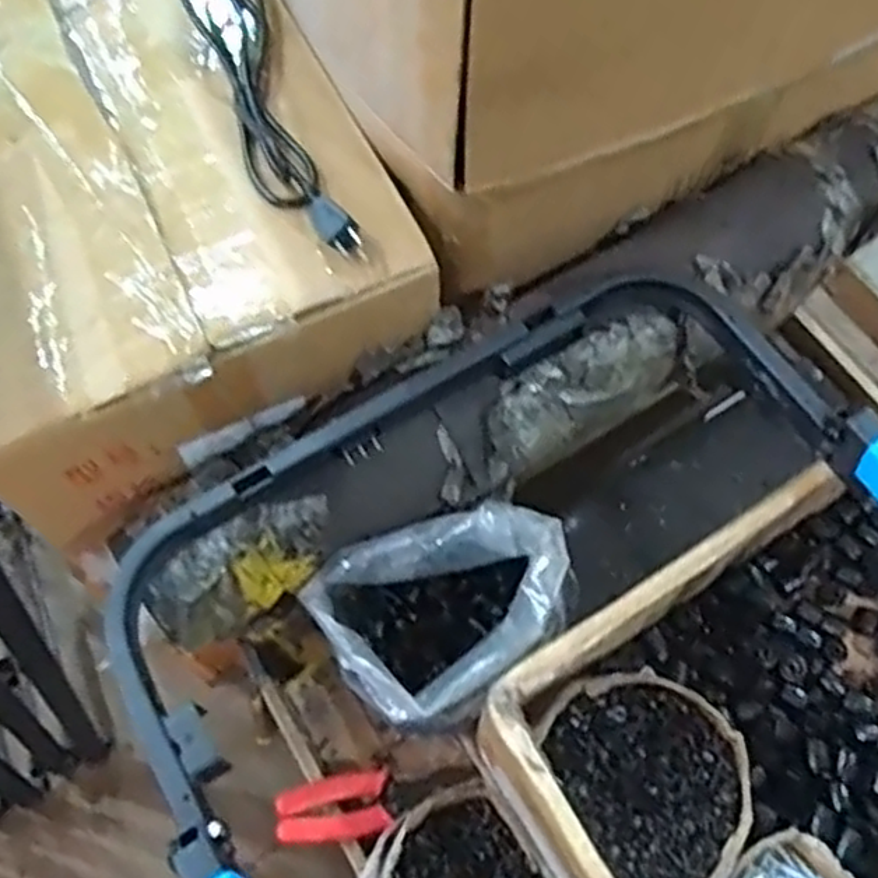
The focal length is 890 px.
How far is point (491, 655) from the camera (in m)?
0.619
